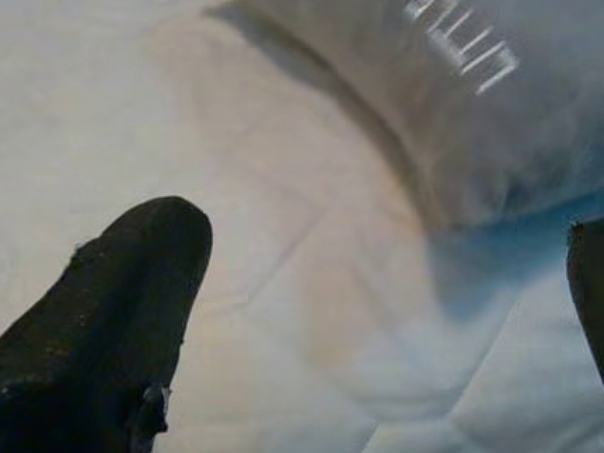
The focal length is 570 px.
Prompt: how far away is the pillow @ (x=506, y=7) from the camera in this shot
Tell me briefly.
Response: Close to 25.7 centimeters.

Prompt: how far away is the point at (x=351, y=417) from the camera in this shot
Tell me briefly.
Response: Close to 29.0 centimeters.

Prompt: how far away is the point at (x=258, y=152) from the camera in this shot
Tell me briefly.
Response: Close to 39.5 centimeters.

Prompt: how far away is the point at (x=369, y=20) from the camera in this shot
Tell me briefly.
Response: Close to 31.1 centimeters.

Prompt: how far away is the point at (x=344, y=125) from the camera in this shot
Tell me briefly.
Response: Close to 40.6 centimeters.

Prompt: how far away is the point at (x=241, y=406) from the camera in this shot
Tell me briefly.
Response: Close to 28.9 centimeters.

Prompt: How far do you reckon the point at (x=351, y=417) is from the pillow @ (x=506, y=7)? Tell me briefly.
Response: About 21.3 centimeters.

